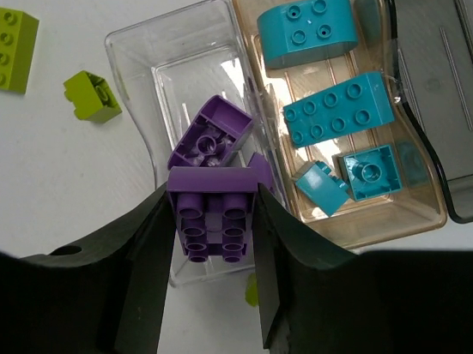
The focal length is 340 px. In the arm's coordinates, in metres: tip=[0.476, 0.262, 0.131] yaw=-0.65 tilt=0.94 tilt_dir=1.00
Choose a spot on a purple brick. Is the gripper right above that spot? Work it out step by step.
Purple brick: at (213, 195)
Spot straight below the gripper: (215, 190)
Gap right in the image ≈ 0.002 m
Gap up in the image ≈ 0.000 m
Image right, in the arm's axes = (cos(yaw), sin(yaw)) = (cos(-0.65), sin(-0.65)) = (0.796, -0.605)
Image up, in the arm's axes = (-sin(yaw), cos(yaw)) = (0.605, 0.796)
Move = gap right × image right + gap up × image up = 0.002 × (0.796, -0.605) + 0.000 × (0.605, 0.796) = (0.002, -0.001) m
New position = tip + move = (0.476, 0.262) + (0.002, -0.001) = (0.478, 0.261) m
Length of the move = √(0.002² + (-0.001)²) = 0.002 m
Lined up (within 0.02 m)? 0.002 < 0.02, so yes
